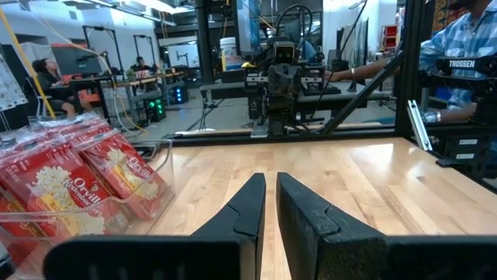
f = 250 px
**Question:** How far is the red Orville packet seen at (x=114, y=159) from where the picture was taken?
**Answer:** 43.0 centimetres.

**Question:** What is the length of the red Orville packet seen at (x=114, y=159) at its widest or tallest, whichever is longer?
**Answer:** 15.9 centimetres.

**Question:** Compute the depth of the small code label seen at (x=467, y=141) in camera coordinates.
**Answer:** 70.2 centimetres.

